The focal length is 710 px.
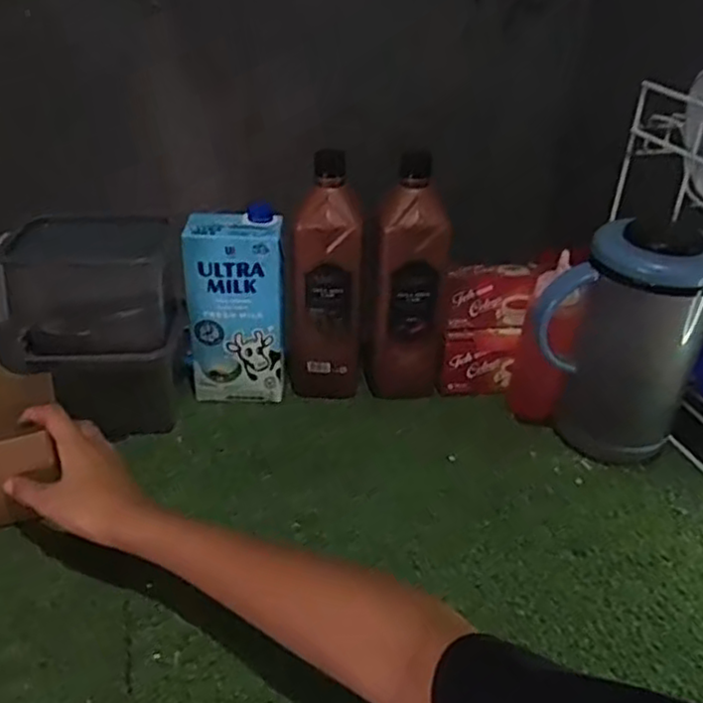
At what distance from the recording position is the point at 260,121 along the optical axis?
5.471ft

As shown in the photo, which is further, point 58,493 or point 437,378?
point 437,378

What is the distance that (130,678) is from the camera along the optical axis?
49.5cm

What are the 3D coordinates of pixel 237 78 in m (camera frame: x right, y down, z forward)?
(-0.260, -0.623, 1.619)

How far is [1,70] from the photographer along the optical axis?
5.343ft

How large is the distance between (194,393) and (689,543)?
509mm

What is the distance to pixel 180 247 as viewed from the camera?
68.9 centimetres

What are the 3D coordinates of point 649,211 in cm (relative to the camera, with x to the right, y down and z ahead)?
(32.9, -15.4, 78.2)

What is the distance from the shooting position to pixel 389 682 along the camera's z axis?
38.4cm

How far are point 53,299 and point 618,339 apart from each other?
1.802ft

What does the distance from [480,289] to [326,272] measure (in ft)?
0.597

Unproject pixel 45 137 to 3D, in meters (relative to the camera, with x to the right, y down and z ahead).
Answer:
(-0.732, -0.511, 1.694)

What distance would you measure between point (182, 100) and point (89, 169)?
11.37 inches

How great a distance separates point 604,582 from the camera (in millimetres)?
572

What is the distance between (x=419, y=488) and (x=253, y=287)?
25.4cm

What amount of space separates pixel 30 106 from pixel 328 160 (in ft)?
4.168

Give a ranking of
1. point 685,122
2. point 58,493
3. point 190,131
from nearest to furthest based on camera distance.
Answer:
point 58,493, point 685,122, point 190,131

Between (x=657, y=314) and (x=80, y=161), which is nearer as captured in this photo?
(x=657, y=314)

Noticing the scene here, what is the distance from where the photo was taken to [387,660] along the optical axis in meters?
0.388

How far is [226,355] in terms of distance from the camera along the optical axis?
745 mm

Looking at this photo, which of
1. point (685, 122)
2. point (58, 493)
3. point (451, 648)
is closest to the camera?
point (451, 648)

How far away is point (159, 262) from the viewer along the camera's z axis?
0.659 m
